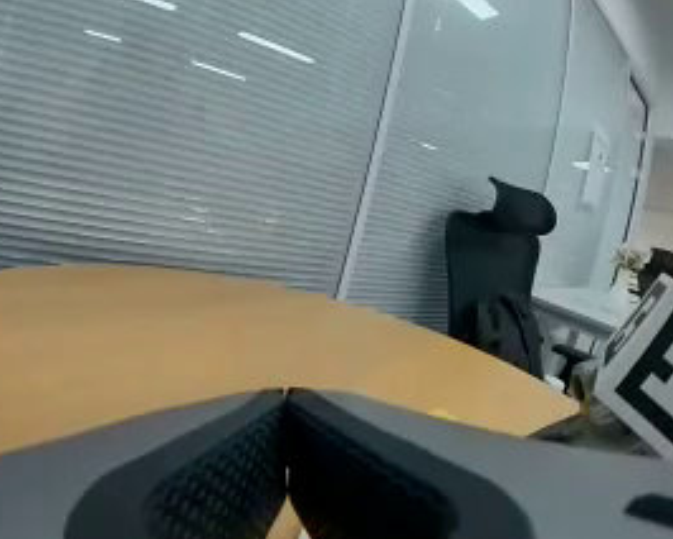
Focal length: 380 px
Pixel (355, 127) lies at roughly 98cm from the camera.
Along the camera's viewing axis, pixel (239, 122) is 79cm out.
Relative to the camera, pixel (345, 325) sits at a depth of 75cm.
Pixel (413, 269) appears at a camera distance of 128cm.
